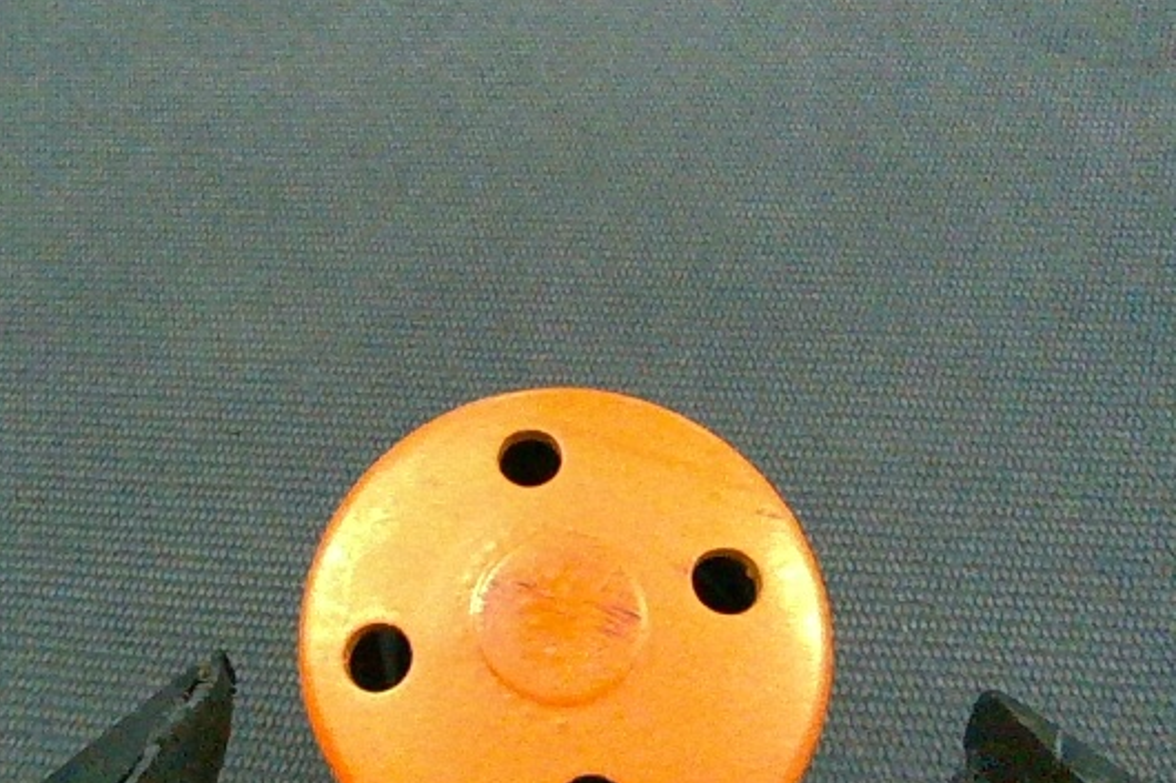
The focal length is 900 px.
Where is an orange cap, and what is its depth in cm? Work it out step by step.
Location: (566, 646)
Edge pixels: (325, 540), (807, 760)
Span in pixels = √((807 − 325)² + (760 − 540)²) = 530 px
Physical span ≈ 4.6 cm
Depth = focal length × physical span / span in pixels = 900 × 4.6 / 530 = 7.8 cm
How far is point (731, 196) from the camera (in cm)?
19.6
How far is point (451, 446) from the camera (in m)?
0.08
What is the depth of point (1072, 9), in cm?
22.0
